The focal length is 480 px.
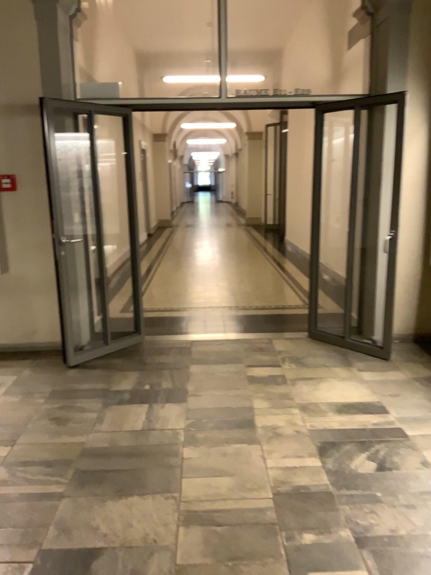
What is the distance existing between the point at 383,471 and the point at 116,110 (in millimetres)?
3341

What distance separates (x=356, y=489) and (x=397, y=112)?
10.0 ft

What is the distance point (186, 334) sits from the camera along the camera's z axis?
4.61m

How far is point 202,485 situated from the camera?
95.0 inches

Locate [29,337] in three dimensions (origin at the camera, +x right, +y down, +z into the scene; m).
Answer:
(-1.68, 0.50, 4.36)

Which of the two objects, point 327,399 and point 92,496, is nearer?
point 92,496

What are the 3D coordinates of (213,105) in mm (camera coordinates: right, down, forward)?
(-12, -1557, 4281)

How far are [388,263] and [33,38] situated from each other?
11.5 ft

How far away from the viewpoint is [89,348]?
4219 millimetres

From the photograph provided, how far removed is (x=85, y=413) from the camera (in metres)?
3.16

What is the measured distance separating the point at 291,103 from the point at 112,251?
7.07 ft

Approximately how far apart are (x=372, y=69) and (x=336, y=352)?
2414 millimetres

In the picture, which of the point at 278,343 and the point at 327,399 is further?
the point at 278,343

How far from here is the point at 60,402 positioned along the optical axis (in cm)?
333

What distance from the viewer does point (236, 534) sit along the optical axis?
2088 mm

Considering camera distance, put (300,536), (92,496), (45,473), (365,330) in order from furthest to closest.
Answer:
(365,330) > (45,473) > (92,496) > (300,536)

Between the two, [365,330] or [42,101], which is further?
[365,330]

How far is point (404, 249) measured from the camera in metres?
4.27

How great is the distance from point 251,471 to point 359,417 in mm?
907

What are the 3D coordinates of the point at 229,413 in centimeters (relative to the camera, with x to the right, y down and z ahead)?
(9, 86, 313)

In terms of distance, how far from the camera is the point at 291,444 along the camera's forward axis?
2.75 meters

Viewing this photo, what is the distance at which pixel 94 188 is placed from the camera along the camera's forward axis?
4012 millimetres

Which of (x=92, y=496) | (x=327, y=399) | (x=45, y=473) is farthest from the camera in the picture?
(x=327, y=399)
